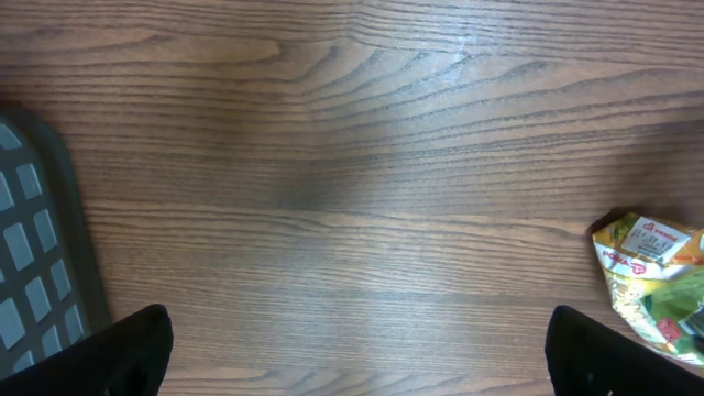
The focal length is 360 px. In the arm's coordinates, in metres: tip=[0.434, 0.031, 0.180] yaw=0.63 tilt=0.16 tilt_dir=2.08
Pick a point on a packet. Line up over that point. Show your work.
Packet: pixel (655, 276)
Spot straight below the gripper: (348, 170)
Gap right in the image ≈ 0.222 m
Gap up in the image ≈ -0.065 m
Image right, in the arm's axes = (cos(yaw), sin(yaw)) = (cos(0.63), sin(0.63)) = (0.808, 0.589)
Image up, in the arm's axes = (-sin(yaw), cos(yaw)) = (-0.589, 0.808)
Move = gap right × image right + gap up × image up = 0.222 × (0.808, 0.589) + (-0.065) × (-0.589, 0.808) = (0.218, 0.078) m
Target = tip + move = (0.434, 0.031) + (0.218, 0.078) = (0.652, 0.109) m
Length of the move = √(0.218² + 0.078²) = 0.232 m
Lined up before the move (within 0.02 m)? 0.232 ≥ 0.02, so no
